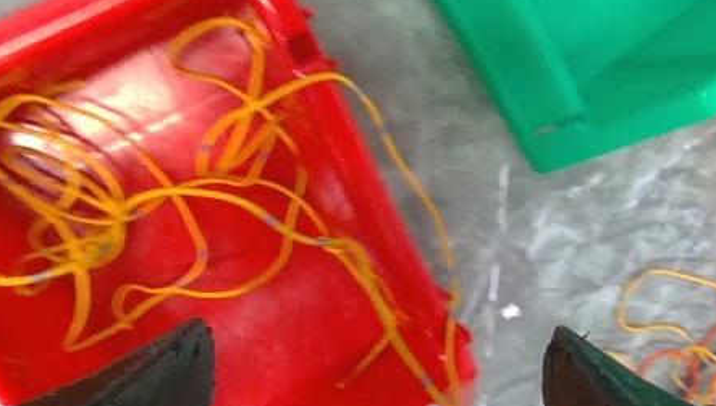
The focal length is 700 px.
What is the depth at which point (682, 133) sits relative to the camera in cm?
29.3

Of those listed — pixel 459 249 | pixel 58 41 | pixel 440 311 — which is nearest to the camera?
pixel 58 41

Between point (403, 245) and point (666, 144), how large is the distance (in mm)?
161

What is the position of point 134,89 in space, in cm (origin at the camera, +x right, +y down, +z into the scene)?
(-7.4, -3.8, 24.4)

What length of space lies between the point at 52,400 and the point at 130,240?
157 millimetres

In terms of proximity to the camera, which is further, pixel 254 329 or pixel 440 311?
pixel 254 329

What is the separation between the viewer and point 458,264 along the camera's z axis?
28.1 centimetres

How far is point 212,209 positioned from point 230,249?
1.6 cm

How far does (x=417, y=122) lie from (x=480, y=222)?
4.8cm

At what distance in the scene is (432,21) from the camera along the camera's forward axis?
0.873 ft

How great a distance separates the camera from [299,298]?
26.7 cm

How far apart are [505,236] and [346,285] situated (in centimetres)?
6.9

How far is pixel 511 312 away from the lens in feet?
0.95

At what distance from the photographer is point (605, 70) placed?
27.5 cm

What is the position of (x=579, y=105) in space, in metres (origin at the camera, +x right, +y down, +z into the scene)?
(0.075, -0.033, 0.234)

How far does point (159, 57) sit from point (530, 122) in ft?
0.42

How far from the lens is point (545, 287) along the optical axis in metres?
0.29

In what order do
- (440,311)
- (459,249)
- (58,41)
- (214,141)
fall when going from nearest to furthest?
(58,41)
(440,311)
(214,141)
(459,249)

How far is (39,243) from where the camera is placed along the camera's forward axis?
0.24 metres

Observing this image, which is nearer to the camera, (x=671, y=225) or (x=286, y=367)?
(x=286, y=367)

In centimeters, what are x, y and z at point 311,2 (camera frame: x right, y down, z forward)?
(-1.6, -7.1, 25.6)

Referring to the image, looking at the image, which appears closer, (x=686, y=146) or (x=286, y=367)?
(x=286, y=367)

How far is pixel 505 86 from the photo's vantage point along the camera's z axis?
0.24m
